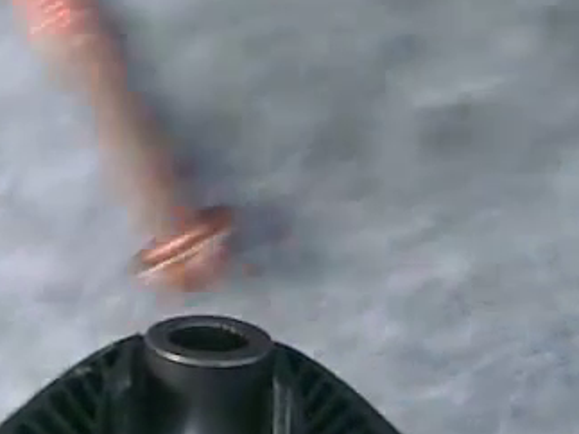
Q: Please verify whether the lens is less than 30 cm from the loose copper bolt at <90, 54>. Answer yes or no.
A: Yes
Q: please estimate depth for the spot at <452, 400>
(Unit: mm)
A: Roughly 163 mm from the viewpoint.
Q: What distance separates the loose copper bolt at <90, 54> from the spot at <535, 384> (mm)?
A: Somewhere around 104 mm.
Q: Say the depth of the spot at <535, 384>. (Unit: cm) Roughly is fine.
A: It's 16 cm away.
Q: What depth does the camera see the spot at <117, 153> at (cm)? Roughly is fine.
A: Estimated at 14 cm.
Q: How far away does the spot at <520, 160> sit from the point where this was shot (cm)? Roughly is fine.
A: The depth is 14 cm.
